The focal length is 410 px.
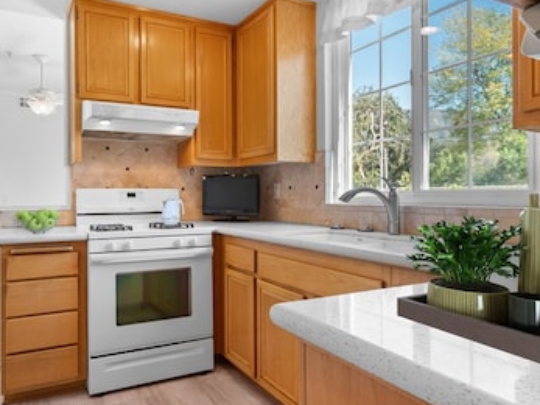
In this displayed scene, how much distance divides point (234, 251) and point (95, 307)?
0.87 m

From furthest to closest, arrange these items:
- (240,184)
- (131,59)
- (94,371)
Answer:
(240,184), (131,59), (94,371)

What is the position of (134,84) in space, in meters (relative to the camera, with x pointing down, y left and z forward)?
(-0.81, 0.93, 2.65)

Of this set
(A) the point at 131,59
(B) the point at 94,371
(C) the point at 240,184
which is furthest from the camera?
(C) the point at 240,184

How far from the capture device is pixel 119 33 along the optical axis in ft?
8.48

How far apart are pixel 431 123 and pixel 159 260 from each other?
1.66m

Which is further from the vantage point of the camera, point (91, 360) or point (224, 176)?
point (224, 176)

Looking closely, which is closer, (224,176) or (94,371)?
(94,371)

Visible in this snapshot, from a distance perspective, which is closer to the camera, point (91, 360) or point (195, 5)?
point (91, 360)

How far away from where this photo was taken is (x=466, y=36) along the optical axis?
2.11 metres

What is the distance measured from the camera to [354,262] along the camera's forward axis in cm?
174

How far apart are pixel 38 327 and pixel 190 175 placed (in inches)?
62.4

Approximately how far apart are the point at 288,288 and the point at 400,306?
1.35 meters

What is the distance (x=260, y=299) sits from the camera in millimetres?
2299

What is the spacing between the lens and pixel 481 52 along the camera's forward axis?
6.70 ft

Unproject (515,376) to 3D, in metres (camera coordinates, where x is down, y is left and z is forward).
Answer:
(0.20, -0.28, 0.55)

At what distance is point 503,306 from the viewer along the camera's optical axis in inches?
28.7

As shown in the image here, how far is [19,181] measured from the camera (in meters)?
2.86

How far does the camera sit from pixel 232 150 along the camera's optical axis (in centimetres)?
312

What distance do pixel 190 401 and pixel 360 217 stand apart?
4.61 feet

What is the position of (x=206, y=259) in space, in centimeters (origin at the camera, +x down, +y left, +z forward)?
(36, 42, 256)

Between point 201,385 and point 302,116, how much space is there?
181 cm

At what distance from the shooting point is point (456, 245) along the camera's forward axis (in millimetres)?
779
